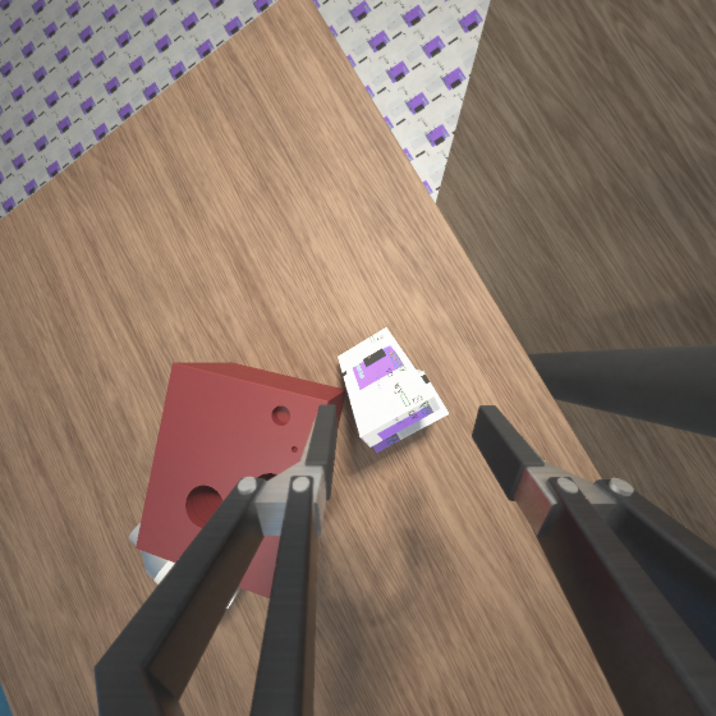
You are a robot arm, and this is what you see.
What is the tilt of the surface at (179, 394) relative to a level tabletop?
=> 0 deg
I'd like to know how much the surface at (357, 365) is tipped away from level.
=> 50 deg
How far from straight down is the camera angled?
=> 8 deg
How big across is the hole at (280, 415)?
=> 0.5 in
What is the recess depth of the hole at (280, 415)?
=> 0.3 in
